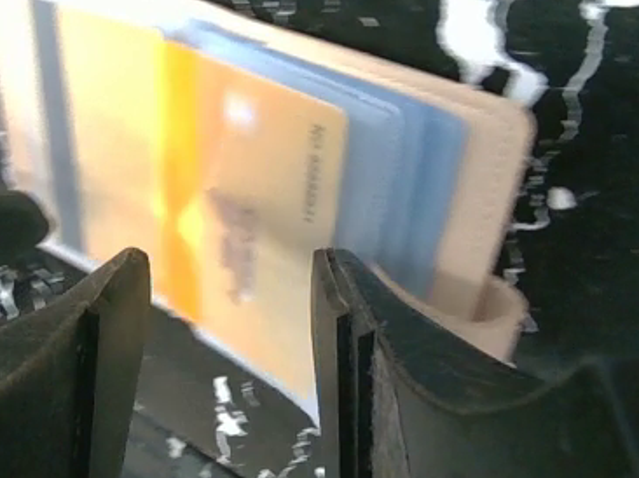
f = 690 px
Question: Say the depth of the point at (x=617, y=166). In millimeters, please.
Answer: About 126 mm.

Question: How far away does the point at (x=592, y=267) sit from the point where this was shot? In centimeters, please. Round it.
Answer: About 14 cm.

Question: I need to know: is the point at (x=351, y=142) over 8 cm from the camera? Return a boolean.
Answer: True

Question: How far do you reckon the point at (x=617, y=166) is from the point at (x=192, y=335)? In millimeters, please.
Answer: About 145 mm.

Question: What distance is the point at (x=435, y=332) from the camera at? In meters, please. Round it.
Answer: About 0.10 m.

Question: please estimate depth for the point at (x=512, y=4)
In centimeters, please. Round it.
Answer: About 12 cm.

